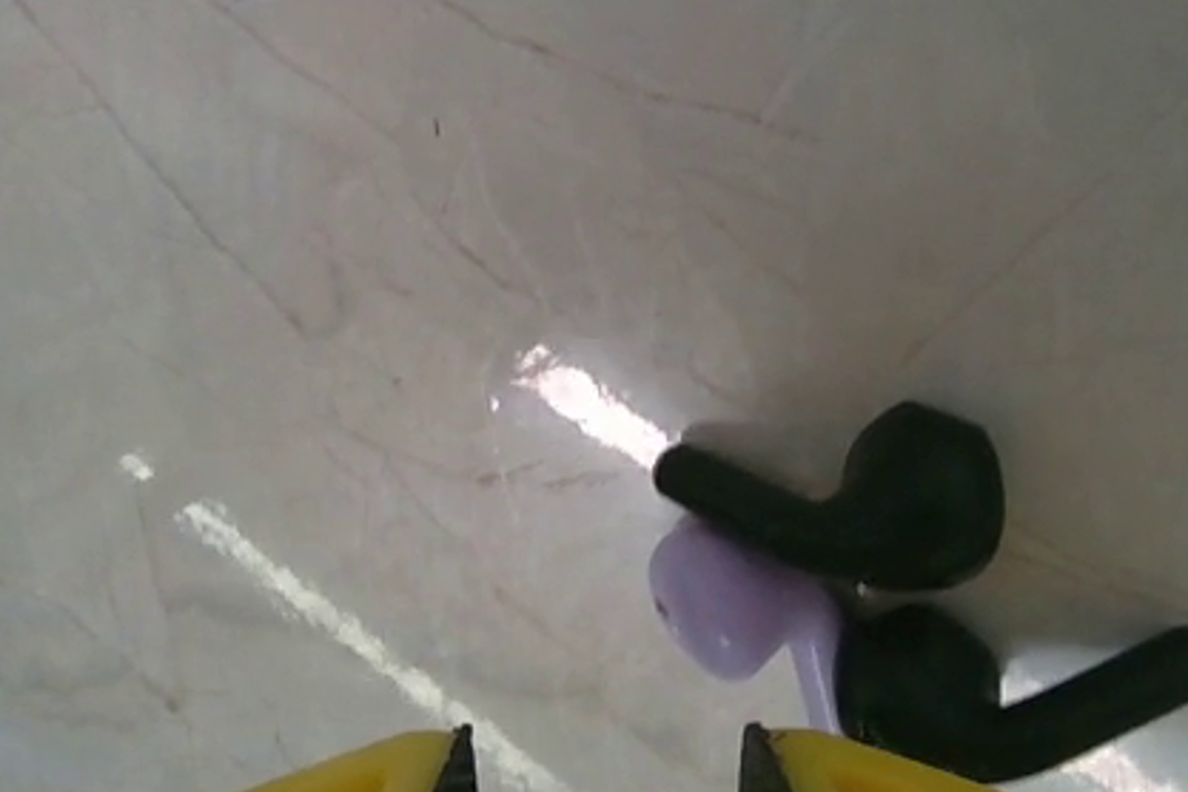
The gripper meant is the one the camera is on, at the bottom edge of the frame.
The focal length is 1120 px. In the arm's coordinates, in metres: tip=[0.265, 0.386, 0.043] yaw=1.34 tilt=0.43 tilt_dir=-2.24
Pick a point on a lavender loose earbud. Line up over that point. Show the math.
Lavender loose earbud: at (730, 605)
Spot straight below the gripper: (690, 657)
Gap right in the picture ≈ 0.005 m
Gap up in the picture ≈ 0.006 m
Picture right, in the arm's axes = (cos(yaw), sin(yaw)) = (cos(1.34), sin(1.34)) = (0.229, 0.973)
Picture up, in the arm's axes = (-sin(yaw), cos(yaw)) = (-0.973, 0.229)
Move = gap right × picture right + gap up × picture up = 0.005 × (0.229, 0.973) + 0.006 × (-0.973, 0.229) = (-0.005, 0.006) m
Target = tip + move = (0.265, 0.386) + (-0.005, 0.006) = (0.260, 0.392) m
Distance to move = √((-0.005)² + 0.006²) = 0.008 m
Lined up before moving (within 0.02 m)? 0.008 < 0.02, so yes
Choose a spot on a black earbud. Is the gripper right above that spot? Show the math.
Black earbud: at (887, 491)
Spot straight below the gripper: (690, 657)
Gap right in the picture ≈ 0.019 m
Gap up in the picture ≈ 0.022 m
Picture right, in the arm's axes = (cos(yaw), sin(yaw)) = (cos(1.34), sin(1.34)) = (0.229, 0.973)
Picture up, in the arm's axes = (-sin(yaw), cos(yaw)) = (-0.973, 0.229)
Move = gap right × picture right + gap up × picture up = 0.019 × (0.229, 0.973) + 0.022 × (-0.973, 0.229) = (-0.017, 0.024) m
Target = tip + move = (0.265, 0.386) + (-0.017, 0.024) = (0.248, 0.410) m
Distance to move = √((-0.017)² + 0.024²) = 0.029 m
Lined up (within 0.02 m)? 0.029 ≥ 0.02, so no
